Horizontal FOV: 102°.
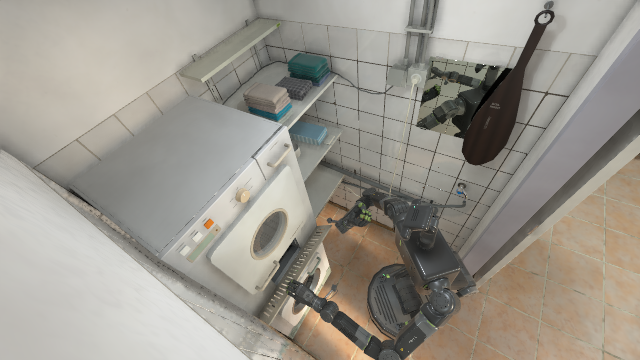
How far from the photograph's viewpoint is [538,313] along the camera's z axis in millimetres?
1921

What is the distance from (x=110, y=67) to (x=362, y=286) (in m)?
2.141

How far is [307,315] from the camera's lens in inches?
83.71

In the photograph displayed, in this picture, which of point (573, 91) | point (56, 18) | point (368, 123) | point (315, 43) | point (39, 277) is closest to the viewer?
point (39, 277)

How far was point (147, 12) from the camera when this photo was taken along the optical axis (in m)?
1.027

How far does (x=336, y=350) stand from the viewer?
1.953 meters

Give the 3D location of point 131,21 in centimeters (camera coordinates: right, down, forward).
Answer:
(-72.0, -60.5, 99.4)

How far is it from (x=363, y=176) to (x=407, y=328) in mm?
1183

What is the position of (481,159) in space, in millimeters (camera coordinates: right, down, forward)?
(797, -101, 1284)

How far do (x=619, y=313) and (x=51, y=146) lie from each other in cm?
340.0

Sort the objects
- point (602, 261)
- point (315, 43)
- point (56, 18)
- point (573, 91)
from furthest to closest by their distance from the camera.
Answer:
point (602, 261) → point (315, 43) → point (573, 91) → point (56, 18)

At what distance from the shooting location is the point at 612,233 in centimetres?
219.0

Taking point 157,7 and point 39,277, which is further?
point 157,7

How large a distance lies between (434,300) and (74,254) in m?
1.107

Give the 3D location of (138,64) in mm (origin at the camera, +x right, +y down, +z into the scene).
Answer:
(-741, -471, 1062)

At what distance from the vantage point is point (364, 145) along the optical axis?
178.7 cm

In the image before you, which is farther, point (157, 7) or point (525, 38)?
point (157, 7)

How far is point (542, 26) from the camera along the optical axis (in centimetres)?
81.4

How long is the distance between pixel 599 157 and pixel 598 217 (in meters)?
1.962

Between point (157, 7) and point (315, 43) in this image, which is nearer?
point (157, 7)

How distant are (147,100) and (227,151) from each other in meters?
0.518

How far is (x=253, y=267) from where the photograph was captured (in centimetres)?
110.0

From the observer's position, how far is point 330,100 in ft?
5.403
